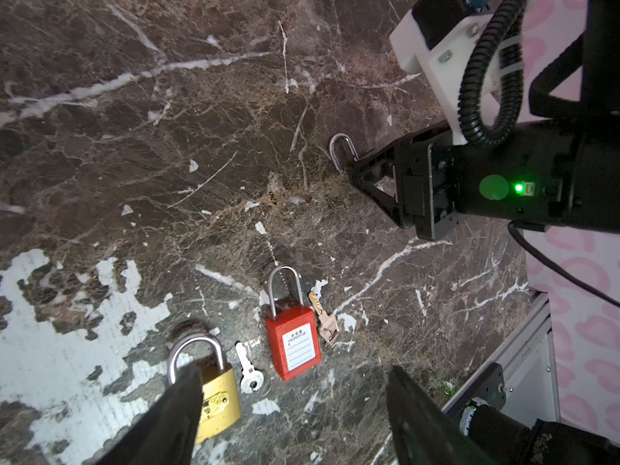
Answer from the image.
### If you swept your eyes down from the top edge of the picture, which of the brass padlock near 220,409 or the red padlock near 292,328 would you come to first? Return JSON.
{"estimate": "the red padlock"}

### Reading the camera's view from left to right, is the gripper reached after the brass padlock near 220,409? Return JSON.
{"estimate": "yes"}

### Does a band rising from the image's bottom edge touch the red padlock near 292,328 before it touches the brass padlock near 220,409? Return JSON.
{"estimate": "no"}

